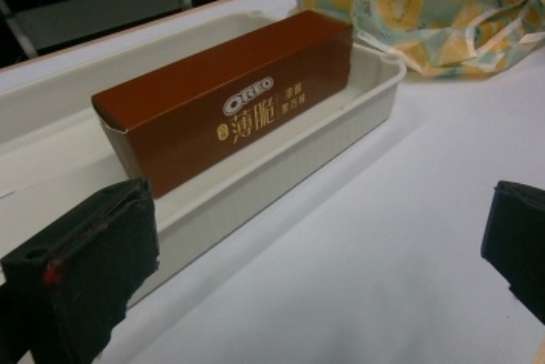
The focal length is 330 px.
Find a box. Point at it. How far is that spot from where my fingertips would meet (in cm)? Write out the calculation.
Where the fingertips would meet: pixel (317, 202), depth ≈ 11.4 cm
Box: pixel (183, 114), depth ≈ 19.2 cm
Ahead = object depth - fingertip depth = 19.2 - 11.4 = 7.8 cm
Right of the fingertips ≈ -7.0 cm
Down from the fingertips ≈ -4.5 cm
Distance = √(ahead² + right² + down²) = √(7.8² + (-7.0)² + (-4.5)²) = 11.4 cm
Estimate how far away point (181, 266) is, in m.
0.173
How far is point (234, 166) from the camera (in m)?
0.229
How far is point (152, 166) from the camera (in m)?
0.196
